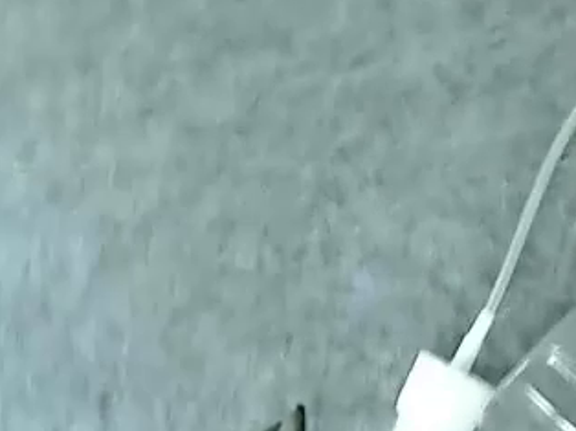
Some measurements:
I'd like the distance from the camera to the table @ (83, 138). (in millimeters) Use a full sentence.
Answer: Looking through the camera, the table @ (83, 138) is about 278mm away.
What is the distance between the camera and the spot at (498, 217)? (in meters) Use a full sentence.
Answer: The range from the camera to the spot at (498, 217) is 0.225m.
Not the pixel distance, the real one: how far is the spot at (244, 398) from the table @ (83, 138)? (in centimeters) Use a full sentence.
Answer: Taking depth into account, the spot at (244, 398) and the table @ (83, 138) are 9.9cm apart.
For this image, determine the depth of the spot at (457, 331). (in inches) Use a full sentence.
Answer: The spot at (457, 331) has a depth from the camera of 8.8in.
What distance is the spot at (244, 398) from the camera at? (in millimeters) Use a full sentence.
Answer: From the lens, the spot at (244, 398) is about 246mm away.
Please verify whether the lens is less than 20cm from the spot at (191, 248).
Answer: no
